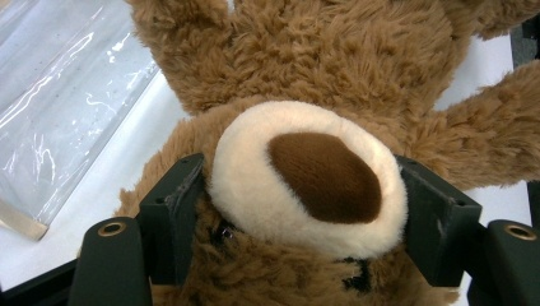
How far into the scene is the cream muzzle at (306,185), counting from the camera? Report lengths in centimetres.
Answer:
8.2cm
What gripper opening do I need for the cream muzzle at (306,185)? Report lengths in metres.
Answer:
0.061m
